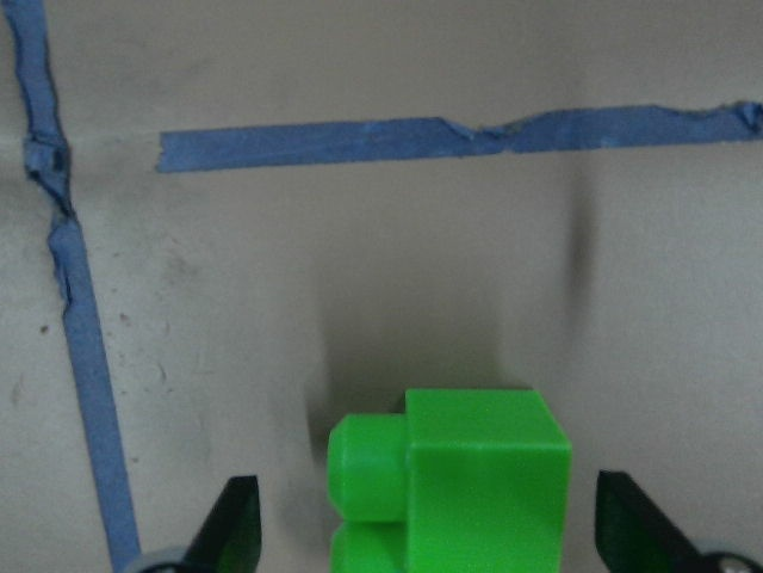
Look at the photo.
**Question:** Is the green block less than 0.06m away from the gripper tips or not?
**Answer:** yes

